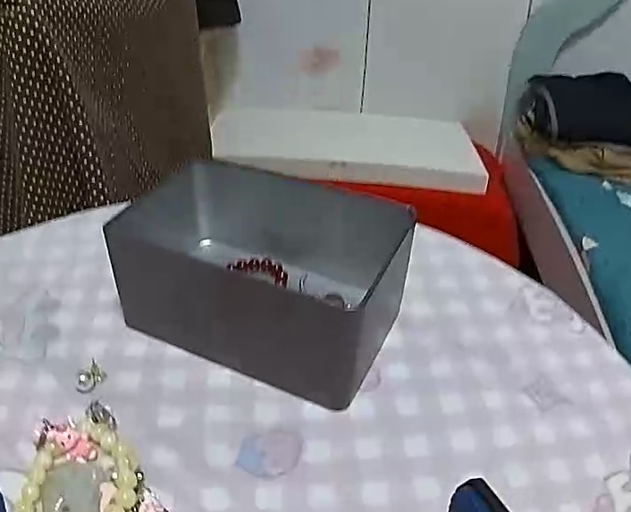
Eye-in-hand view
In the real scene, pixel (0, 52) and pixel (573, 305) are separated by ninety-eight centimetres, point to point.
The distance from the camera to pixel (60, 410) is twenty-six centimetres.
Pixel (352, 226) lies at a distance from pixel (380, 75) of about one hundred fourteen centimetres.
The photo places pixel (376, 193) at a depth of one hundred sixteen centimetres.
Pixel (573, 305) lies at roughly ninety-two centimetres from the camera.
Measured point to point, pixel (376, 193) and pixel (463, 151) are twenty-seven centimetres apart.
In the depth comparison of pixel (352, 226) and pixel (380, 75), the closer one is pixel (352, 226).
